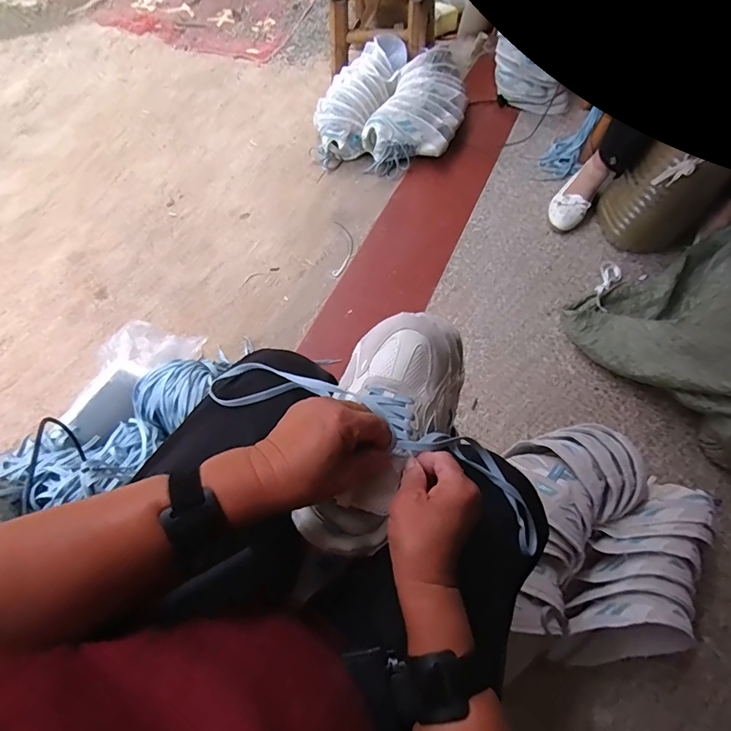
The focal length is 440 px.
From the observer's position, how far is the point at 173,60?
1.489 meters

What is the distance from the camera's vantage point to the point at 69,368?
0.986m

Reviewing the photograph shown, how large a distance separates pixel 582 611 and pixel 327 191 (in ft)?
3.620

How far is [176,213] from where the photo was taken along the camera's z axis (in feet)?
3.916

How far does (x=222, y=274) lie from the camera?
1097mm

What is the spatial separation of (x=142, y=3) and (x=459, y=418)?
1.902 meters

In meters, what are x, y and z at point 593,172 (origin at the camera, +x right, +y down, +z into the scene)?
(0.581, -0.491, 1.122)

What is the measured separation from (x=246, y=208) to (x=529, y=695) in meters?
1.213

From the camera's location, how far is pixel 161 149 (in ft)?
4.327

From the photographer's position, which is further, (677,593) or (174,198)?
(174,198)

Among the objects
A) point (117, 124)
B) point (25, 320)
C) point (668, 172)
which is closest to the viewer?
point (668, 172)

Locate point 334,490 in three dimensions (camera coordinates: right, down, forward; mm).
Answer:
(-24, 97, 342)

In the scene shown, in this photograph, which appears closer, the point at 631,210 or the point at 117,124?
the point at 631,210

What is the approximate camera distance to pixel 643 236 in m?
1.095

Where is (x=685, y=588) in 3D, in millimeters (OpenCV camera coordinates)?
(493, 344, 679)

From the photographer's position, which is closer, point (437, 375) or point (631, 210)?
point (437, 375)

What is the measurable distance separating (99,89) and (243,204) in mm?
721

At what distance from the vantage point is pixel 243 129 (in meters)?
1.344

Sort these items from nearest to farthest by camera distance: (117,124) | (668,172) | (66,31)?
1. (668,172)
2. (117,124)
3. (66,31)

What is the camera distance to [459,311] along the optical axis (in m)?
1.031

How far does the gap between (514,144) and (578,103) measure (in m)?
0.307

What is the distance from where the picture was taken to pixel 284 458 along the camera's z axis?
0.321 metres

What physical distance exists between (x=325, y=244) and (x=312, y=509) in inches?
32.46
